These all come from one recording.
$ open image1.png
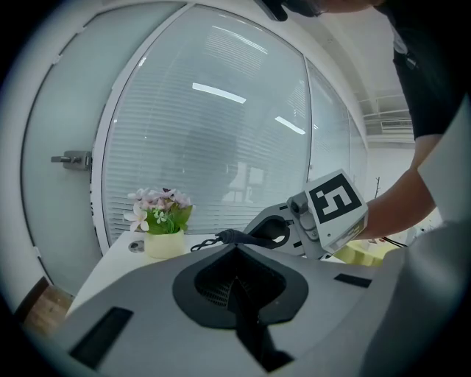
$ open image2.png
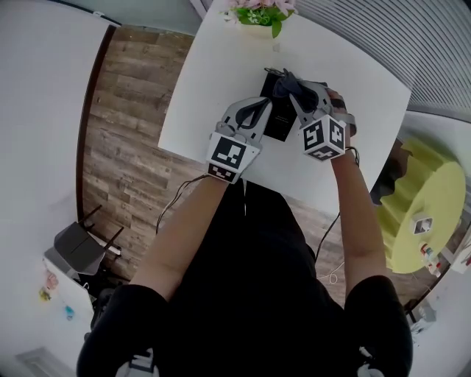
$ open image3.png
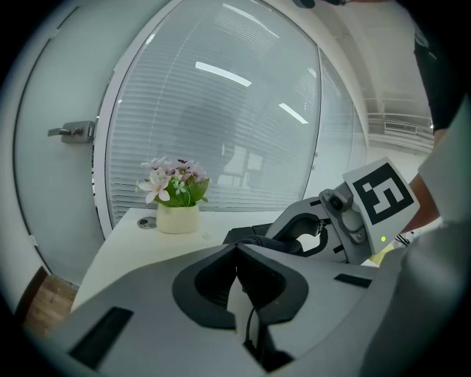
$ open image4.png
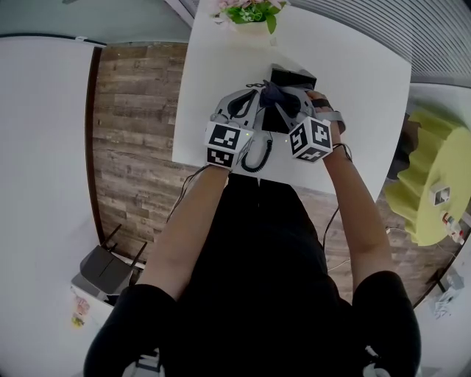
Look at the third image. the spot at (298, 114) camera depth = 53.2 centimetres.
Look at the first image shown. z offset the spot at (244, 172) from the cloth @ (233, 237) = 34.1 centimetres.
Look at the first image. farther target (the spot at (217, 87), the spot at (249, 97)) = The spot at (249, 97).
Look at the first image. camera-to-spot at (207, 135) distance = 41.9 centimetres.
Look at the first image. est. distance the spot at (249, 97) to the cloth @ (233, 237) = 60.7 centimetres.
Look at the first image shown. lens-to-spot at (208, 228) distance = 47.5 centimetres.
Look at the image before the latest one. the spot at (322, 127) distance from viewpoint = 64.4 centimetres.
